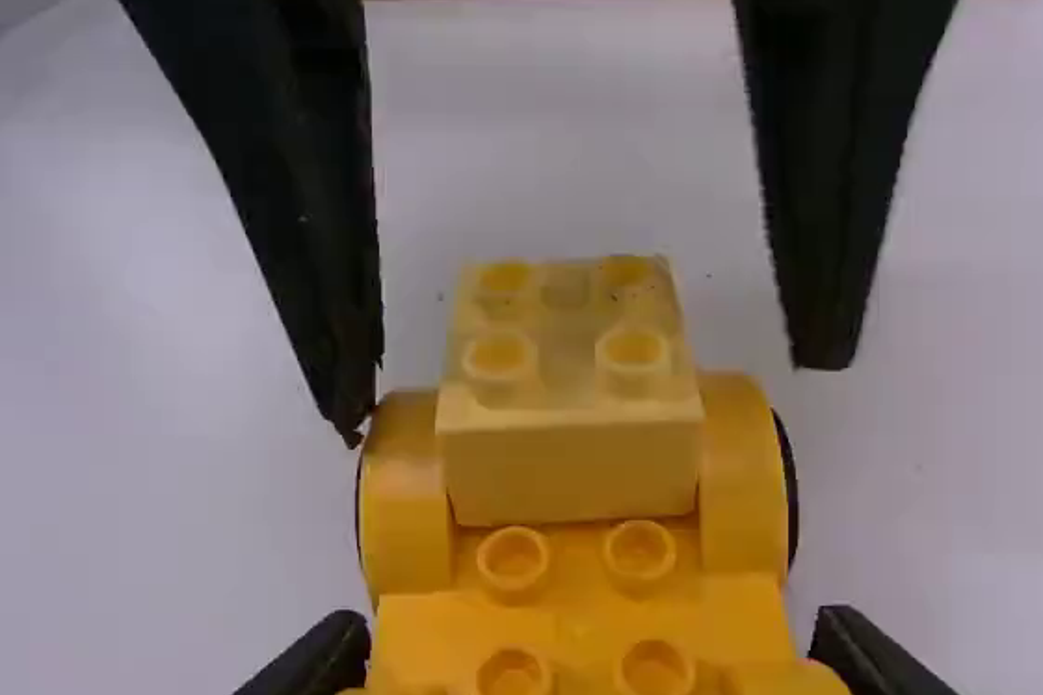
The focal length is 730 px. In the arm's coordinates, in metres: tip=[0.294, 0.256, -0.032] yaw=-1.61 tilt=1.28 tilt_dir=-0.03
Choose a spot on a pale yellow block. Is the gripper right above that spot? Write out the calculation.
Pale yellow block: pixel (573, 465)
Spot straight below the gripper: (602, 651)
Gap right in the image ≈ -0.004 m
Gap up in the image ≈ 0.013 m
Image right, in the arm's axes = (cos(yaw), sin(yaw)) = (cos(-1.61), sin(-1.61)) = (-0.039, -0.999)
Image up, in the arm's axes = (-sin(yaw), cos(yaw)) = (0.999, -0.039)
Move = gap right × image right + gap up × image up = -0.004 × (-0.039, -0.999) + 0.013 × (0.999, -0.039) = (0.013, 0.003) m
Goal = tip + move = (0.294, 0.256) + (0.013, 0.003) = (0.307, 0.259) m
Distance to move = √(0.013² + 0.003²) = 0.013 m
Lined up (within 0.02 m)? 0.013 < 0.02, so yes
